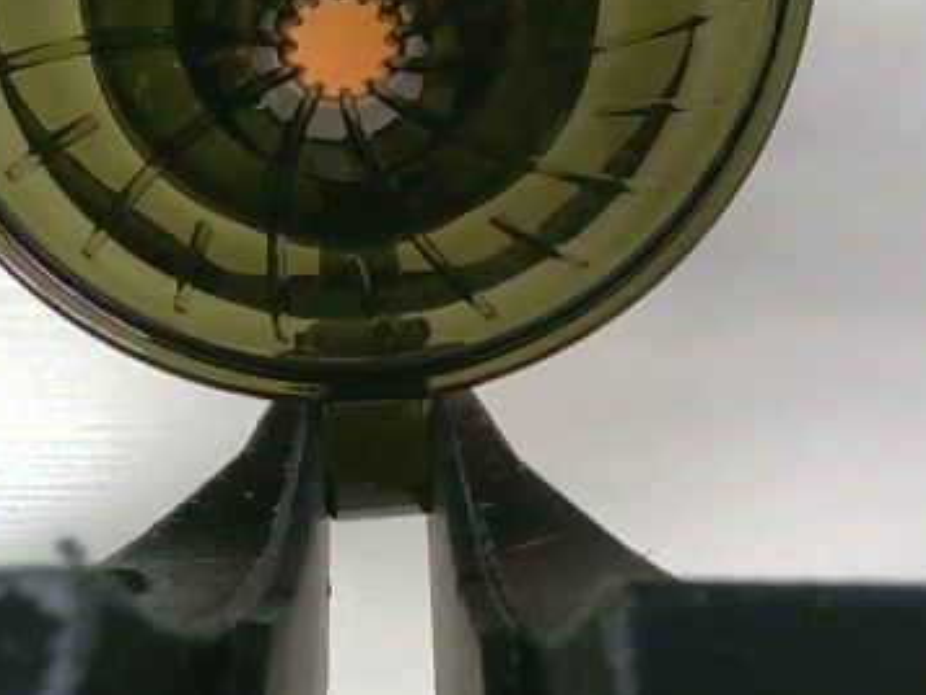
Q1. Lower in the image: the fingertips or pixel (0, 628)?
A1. pixel (0, 628)

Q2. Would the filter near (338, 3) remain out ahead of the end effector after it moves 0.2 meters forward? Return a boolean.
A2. false

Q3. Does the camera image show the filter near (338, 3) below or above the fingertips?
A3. above

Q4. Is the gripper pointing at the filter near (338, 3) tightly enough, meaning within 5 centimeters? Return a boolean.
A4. true

